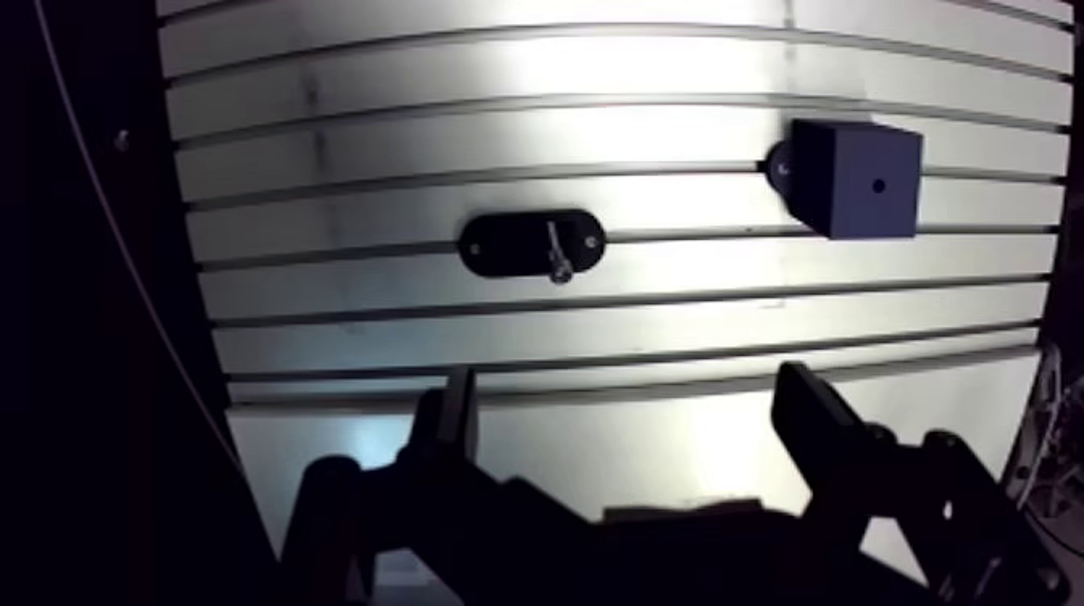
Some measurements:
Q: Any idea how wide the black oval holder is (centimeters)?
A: 5 cm.
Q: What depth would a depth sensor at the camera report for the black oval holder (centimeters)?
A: 43 cm.
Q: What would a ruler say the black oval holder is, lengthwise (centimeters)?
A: 11 cm.
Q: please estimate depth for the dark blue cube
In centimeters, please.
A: 36 cm.
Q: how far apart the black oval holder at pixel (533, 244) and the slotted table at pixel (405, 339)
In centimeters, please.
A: 13 cm.
